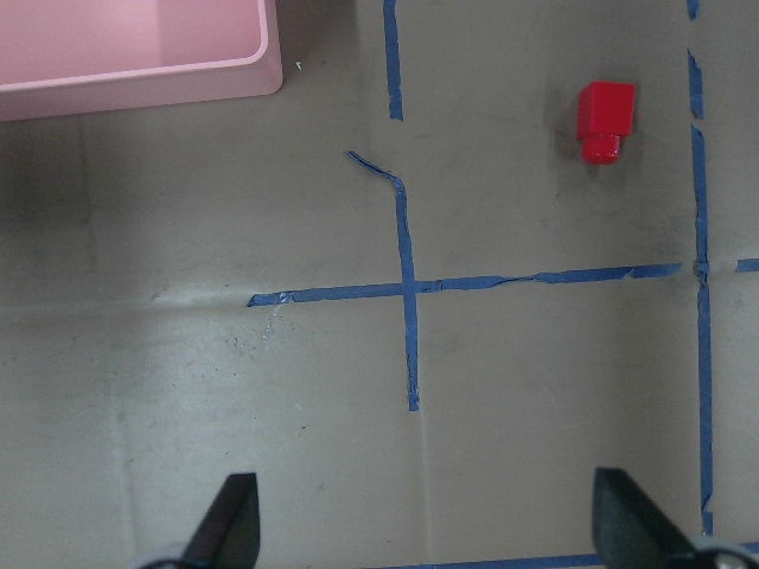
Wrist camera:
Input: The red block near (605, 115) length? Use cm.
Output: around 5.9 centimeters
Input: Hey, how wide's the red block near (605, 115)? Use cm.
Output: around 3.9 centimeters
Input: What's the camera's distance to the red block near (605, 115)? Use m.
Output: around 0.405 meters
